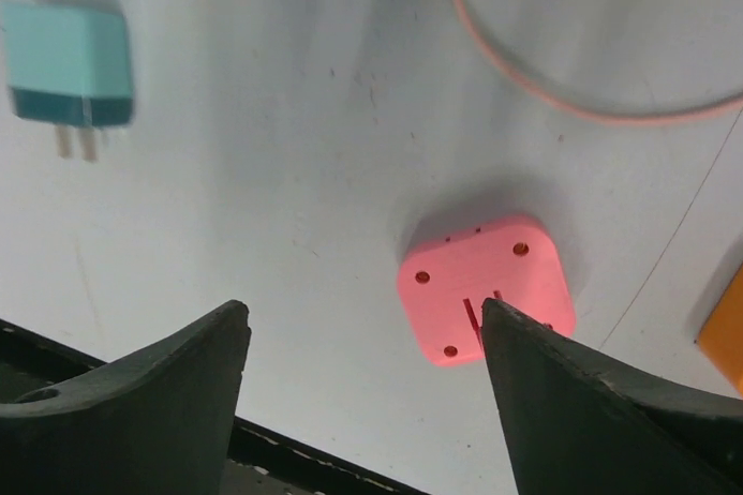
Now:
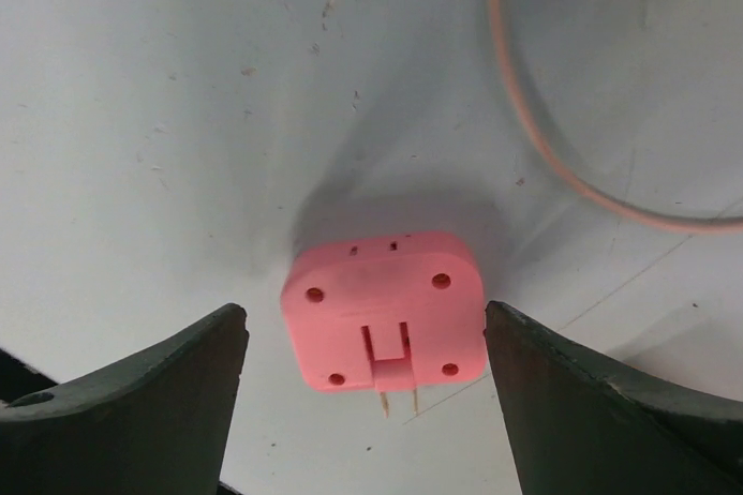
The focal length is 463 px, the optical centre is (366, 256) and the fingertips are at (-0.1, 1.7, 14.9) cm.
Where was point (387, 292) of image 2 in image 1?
[478, 266]
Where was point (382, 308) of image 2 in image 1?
[476, 280]
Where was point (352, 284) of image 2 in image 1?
[449, 264]
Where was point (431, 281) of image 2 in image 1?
[512, 251]
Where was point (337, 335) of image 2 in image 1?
[444, 311]
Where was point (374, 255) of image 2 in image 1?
[463, 239]
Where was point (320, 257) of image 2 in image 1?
[423, 248]
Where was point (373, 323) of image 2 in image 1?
[472, 295]
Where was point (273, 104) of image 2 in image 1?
[363, 167]
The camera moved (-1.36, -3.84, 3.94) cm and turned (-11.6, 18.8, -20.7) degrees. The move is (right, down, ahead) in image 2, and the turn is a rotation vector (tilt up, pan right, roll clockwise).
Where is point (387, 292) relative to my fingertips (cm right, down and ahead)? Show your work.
In image 1: (478, 266)
Lens distortion: small
With the camera's turn undone = (478, 266) rotated by (11.6, -18.8, 20.7) degrees = (333, 185)
Disparity in y = 185 - 292 = -107 px
Pixels from centre = 185 - 256 = -71 px
Depth = (focal length · move down - pixels from centre · move ahead) / disparity = (463 · (-3.84) - (-71) · 3.94) / (-107) = (-1777.92 - (-279.74)) / (-107) = -1498.18 / (-107) = 14.0 cm
Right of the camera = (x - centre x) · depth / focal length = (387 - 366) · 14.0 / 463 = 0.6 cm
Down from the camera = (y - centre y) · depth / focal length = (292 - 256) · 14.0 / 463 = 1.1 cm
Offset = (right, down, depth) - fingertips = (0.6, 1.1, 14.0) - (-0.1, 1.7, 14.9) = (0.7, -0.6, -0.9) cm
Is that point where the fingertips would close? maybe
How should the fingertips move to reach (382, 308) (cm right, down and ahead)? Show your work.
In image 1: (476, 280)
Lens distortion: small
With the camera's turn undone = (476, 280) rotated by (11.6, -18.8, 20.7) degrees = (326, 197)
Disparity in y = 197 - 308 = -111 px
Pixels from centre = 197 - 256 = -59 px
Depth = (focal length · move down - pixels from centre · move ahead) / disparity = (463 · (-3.84) - (-59) · 3.94) / (-111) = (-1777.92 - (-232.46)) / (-111) = -1545.46 / (-111) = 13.9 cm
Right of the camera = (x - centre x) · depth / focal length = (382 - 366) · 13.9 / 463 = 0.5 cm
Down from the camera = (y - centre y) · depth / focal length = (308 - 256) · 13.9 / 463 = 1.6 cm
Offset = (right, down, depth) - fingertips = (0.5, 1.6, 13.9) - (-0.1, 1.7, 14.9) = (0.6, -0.1, -1.0) cm
Is that point where the fingertips would close? yes
